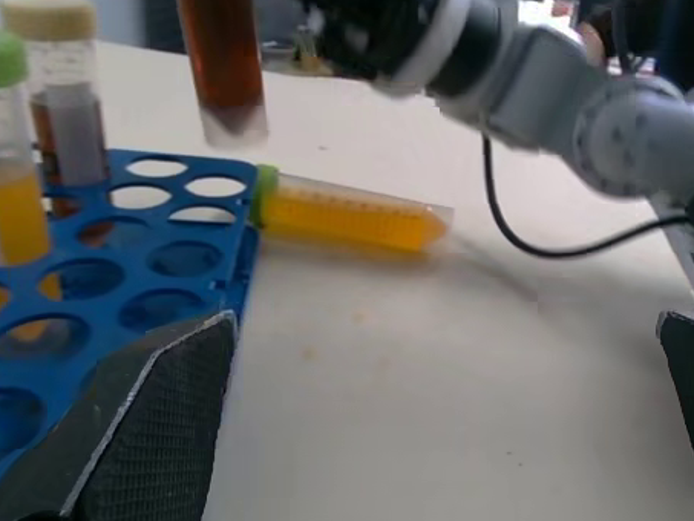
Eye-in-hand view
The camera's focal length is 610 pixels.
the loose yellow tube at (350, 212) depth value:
343 millimeters.
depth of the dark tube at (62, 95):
265 millimeters.
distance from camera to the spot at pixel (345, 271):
322 millimeters.
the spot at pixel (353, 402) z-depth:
238 millimeters.
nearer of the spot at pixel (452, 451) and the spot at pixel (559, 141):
The spot at pixel (452, 451).
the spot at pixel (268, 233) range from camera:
347 millimeters.
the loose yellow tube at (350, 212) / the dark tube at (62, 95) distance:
151 millimeters.
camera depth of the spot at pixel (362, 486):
203 millimeters.
